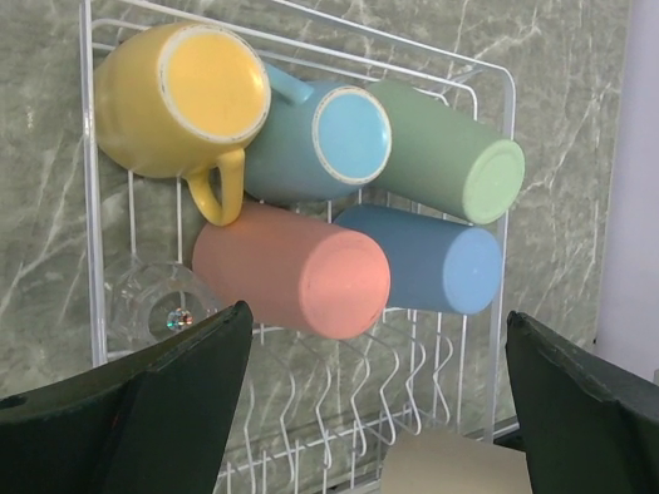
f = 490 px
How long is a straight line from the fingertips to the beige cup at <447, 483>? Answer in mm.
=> Roughly 272 mm.
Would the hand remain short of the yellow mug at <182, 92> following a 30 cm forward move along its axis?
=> No
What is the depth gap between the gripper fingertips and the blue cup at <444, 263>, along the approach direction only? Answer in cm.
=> 12.0 cm more.
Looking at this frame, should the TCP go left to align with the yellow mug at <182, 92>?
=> Yes
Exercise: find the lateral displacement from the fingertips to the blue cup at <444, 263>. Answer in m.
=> 0.035 m right, roughly.
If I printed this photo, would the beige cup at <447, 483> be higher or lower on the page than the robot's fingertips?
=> In the photo, the beige cup at <447, 483> appears lower than the robot's fingertips.
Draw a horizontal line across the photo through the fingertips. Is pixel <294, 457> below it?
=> Yes.
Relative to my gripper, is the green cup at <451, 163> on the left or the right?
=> Should be right.
